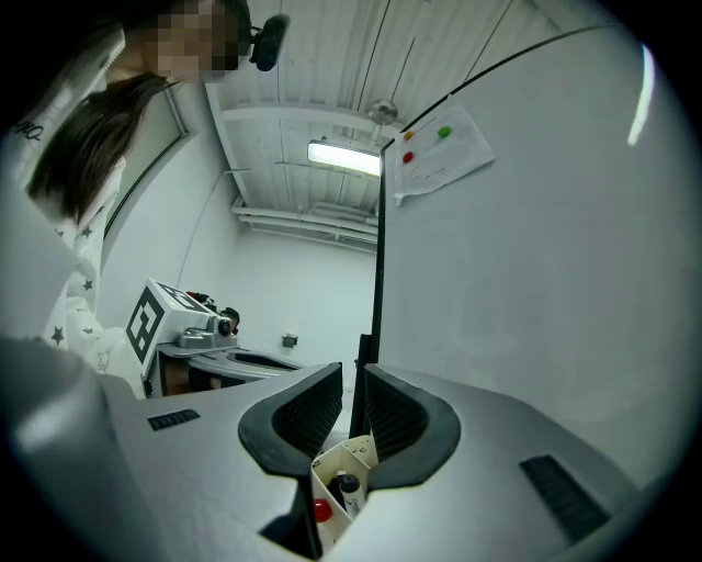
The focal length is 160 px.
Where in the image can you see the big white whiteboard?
(528, 274)

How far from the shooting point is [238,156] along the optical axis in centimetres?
136.9

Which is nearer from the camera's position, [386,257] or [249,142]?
[386,257]

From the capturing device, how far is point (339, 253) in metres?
2.392

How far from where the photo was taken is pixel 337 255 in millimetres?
2374

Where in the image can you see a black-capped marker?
[349,483]

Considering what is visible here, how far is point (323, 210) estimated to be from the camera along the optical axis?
208.3cm

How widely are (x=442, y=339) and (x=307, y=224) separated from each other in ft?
7.054

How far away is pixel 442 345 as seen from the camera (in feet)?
0.577

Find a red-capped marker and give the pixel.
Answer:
(319,510)

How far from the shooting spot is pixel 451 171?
8.81 inches

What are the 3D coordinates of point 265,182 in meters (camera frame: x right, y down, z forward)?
(-1.124, -1.268, 1.850)

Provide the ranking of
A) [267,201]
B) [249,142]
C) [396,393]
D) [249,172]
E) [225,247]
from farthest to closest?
[267,201] → [225,247] → [249,172] → [249,142] → [396,393]

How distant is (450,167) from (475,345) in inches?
10.90

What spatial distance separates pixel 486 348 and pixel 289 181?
2360 millimetres

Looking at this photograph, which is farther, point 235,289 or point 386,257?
point 235,289

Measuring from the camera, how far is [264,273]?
210.7 centimetres

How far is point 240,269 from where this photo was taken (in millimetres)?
2056

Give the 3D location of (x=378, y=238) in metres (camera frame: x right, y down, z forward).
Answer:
(0.057, -0.086, 0.342)

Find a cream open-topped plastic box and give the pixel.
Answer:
(327, 471)

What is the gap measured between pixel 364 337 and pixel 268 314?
2.055 m
